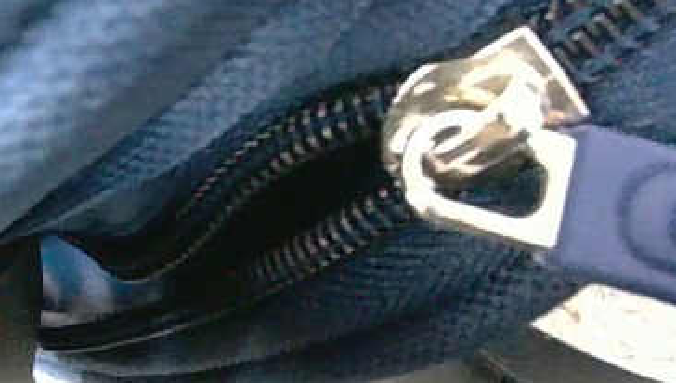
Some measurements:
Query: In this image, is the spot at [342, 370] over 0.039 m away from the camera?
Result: yes
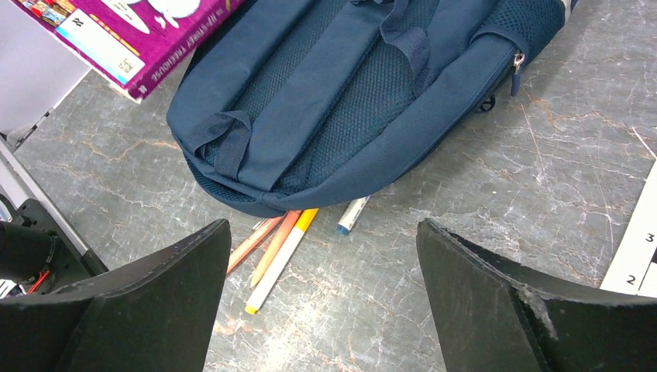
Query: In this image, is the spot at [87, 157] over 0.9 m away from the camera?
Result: no
